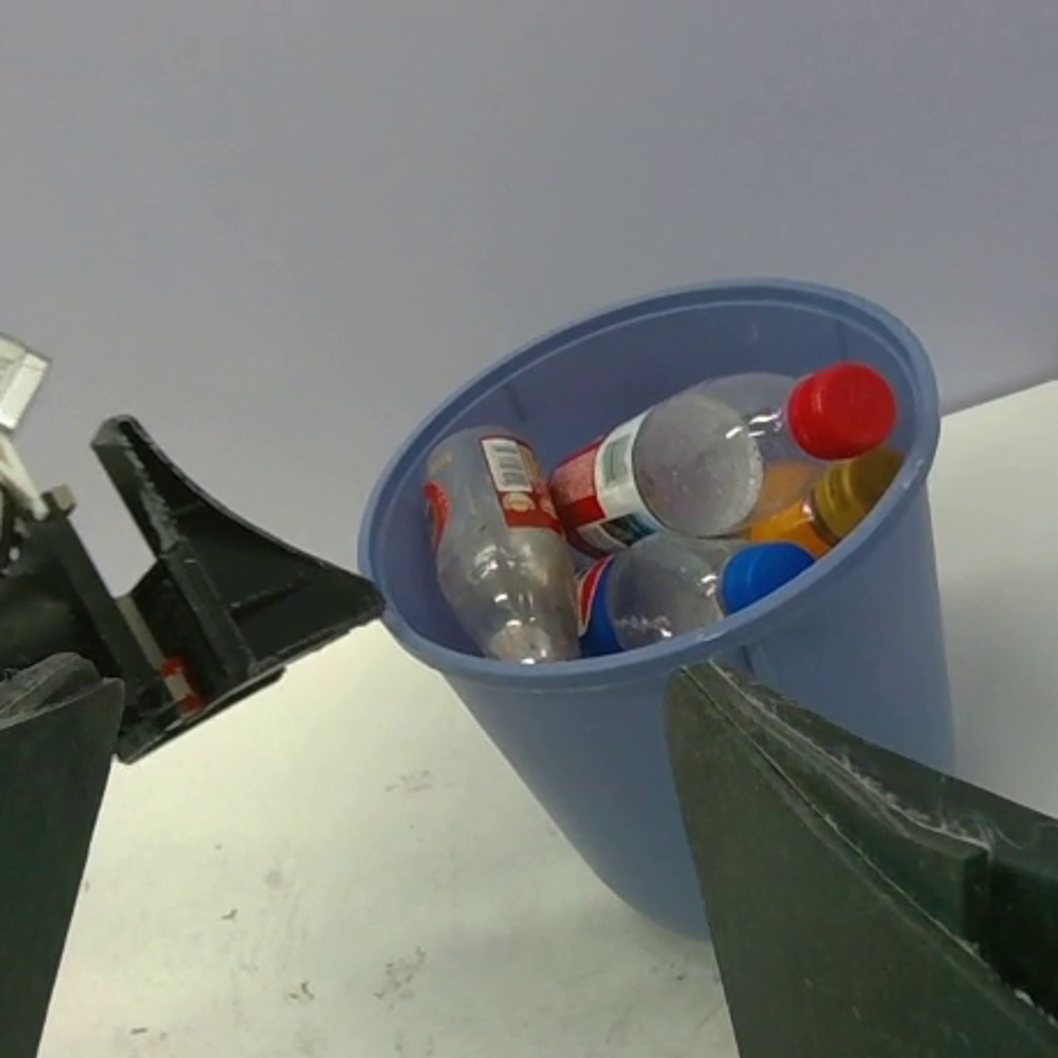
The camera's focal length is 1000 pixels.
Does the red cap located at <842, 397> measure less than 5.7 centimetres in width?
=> Yes.
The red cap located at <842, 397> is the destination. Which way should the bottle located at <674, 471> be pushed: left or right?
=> right
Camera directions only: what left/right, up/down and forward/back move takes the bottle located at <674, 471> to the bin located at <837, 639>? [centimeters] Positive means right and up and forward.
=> +3.9, -6.5, -7.2
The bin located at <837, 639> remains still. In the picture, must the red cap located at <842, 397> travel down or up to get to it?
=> down
